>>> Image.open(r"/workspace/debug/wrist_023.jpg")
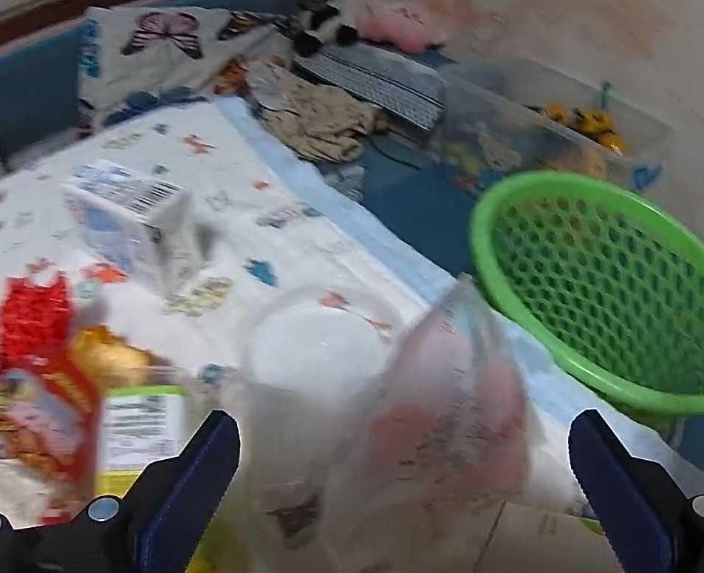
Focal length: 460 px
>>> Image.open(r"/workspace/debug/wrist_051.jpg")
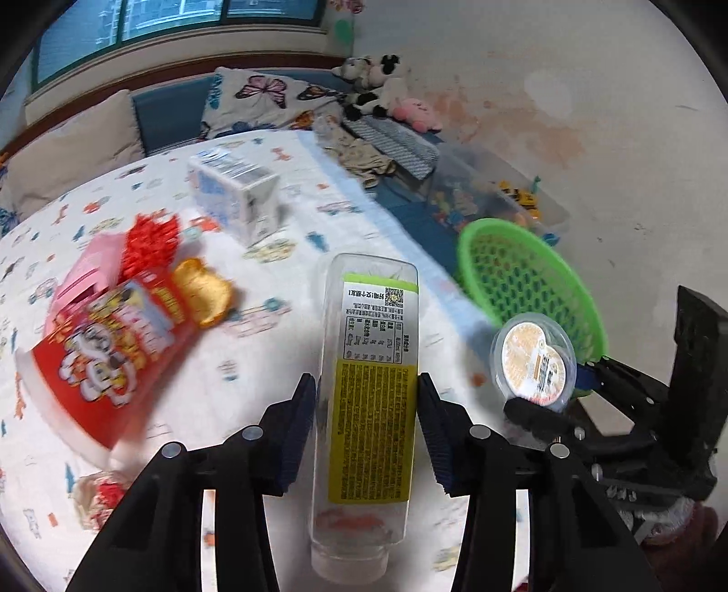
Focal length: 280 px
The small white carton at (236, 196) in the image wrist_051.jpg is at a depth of 0.196m.
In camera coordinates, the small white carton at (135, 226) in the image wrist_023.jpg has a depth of 0.243m.
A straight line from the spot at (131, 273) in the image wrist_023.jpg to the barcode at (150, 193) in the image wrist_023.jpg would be 0.061m long.
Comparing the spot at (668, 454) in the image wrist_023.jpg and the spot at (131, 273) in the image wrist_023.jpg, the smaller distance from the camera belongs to the spot at (668, 454) in the image wrist_023.jpg.
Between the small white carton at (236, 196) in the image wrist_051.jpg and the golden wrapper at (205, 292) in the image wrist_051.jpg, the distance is 0.081m.
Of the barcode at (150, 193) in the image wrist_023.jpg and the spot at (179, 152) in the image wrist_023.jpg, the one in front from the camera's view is the barcode at (150, 193) in the image wrist_023.jpg.
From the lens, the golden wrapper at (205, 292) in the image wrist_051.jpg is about 0.177m away.
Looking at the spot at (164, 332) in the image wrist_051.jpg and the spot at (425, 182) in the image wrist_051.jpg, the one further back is the spot at (425, 182) in the image wrist_051.jpg.
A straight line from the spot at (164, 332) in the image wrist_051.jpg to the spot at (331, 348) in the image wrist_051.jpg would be 0.100m long.
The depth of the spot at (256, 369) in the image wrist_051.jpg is 0.176m.
